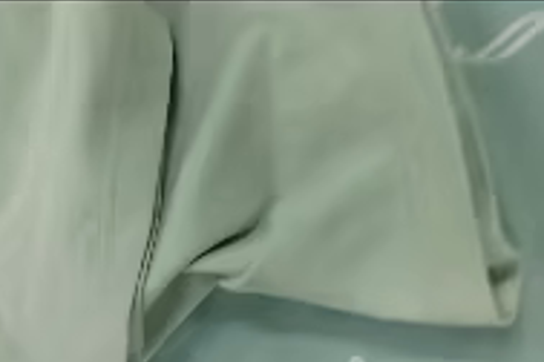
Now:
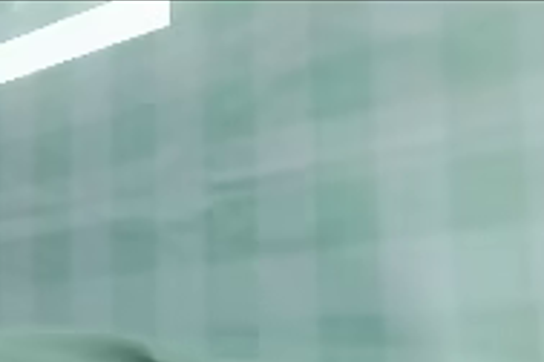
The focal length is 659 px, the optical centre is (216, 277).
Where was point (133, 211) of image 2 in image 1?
out of view
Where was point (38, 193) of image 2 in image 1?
out of view
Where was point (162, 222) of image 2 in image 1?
out of view
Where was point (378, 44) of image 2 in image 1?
out of view
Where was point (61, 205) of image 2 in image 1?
out of view
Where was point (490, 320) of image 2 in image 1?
out of view
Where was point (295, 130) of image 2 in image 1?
out of view
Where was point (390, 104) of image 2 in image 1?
out of view
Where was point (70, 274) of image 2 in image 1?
out of view
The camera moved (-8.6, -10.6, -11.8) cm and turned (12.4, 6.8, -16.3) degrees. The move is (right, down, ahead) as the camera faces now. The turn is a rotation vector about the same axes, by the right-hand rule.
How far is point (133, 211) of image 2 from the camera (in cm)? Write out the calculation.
Same point in image 1: out of view, so can't triangulate
Estimated depth: about 47.7 cm
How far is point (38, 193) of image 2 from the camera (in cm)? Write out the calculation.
Same point in image 1: out of view, so can't triangulate
Estimated depth: about 52.6 cm
